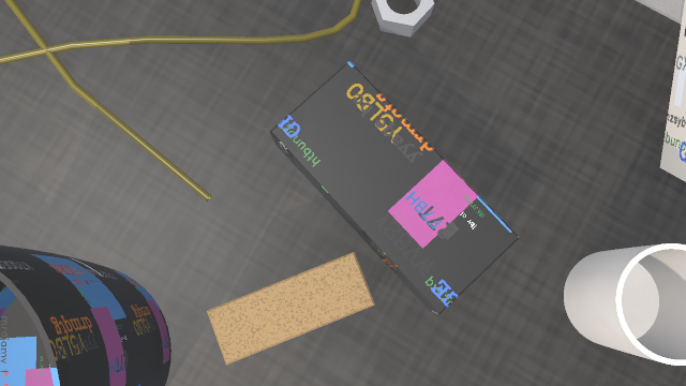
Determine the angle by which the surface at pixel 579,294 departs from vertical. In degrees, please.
1 deg
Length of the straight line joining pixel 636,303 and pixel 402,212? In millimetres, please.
117 mm
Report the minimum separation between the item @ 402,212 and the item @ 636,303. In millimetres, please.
33 mm
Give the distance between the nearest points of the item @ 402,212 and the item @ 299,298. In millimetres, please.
8 mm
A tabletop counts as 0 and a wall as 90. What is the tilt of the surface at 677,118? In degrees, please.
90 deg
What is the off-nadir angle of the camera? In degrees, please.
8 deg
